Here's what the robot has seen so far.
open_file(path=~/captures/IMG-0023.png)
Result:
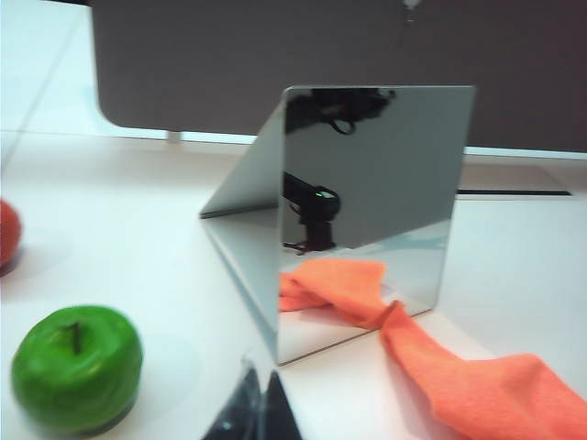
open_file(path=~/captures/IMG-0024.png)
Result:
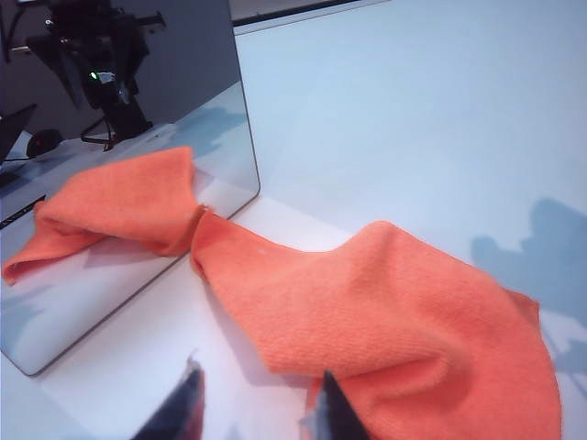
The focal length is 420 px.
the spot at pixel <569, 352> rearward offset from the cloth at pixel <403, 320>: 61 mm
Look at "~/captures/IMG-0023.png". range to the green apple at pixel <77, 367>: 260 mm
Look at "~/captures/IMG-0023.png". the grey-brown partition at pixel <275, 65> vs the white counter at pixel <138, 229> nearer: the white counter
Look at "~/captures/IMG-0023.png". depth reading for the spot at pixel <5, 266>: 391 mm
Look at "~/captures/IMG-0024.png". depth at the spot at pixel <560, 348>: 303 mm
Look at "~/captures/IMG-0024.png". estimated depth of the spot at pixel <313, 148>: 387 mm
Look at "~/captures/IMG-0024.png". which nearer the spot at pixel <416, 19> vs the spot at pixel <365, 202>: the spot at pixel <365, 202>
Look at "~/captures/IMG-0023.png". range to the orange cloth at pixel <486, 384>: 322 mm
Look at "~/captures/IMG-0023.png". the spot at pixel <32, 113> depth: 619 mm
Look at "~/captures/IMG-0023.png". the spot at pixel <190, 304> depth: 397 mm
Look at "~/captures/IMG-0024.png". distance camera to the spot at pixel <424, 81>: 498 mm
